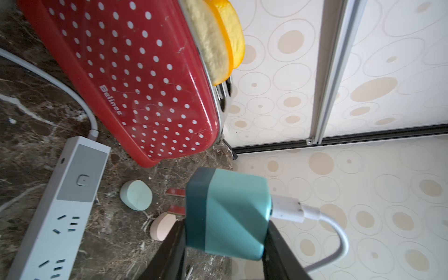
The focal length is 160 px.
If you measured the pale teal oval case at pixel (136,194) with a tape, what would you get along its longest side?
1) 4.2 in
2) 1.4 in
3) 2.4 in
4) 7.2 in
3
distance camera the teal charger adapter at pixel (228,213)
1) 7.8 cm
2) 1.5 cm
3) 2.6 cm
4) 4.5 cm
1
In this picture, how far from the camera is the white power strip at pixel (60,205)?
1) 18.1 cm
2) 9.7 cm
1
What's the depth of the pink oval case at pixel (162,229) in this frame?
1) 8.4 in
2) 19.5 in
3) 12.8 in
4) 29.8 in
3
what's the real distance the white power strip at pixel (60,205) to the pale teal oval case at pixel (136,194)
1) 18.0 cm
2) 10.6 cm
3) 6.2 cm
2
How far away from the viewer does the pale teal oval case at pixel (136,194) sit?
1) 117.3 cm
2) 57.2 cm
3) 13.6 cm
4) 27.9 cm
4
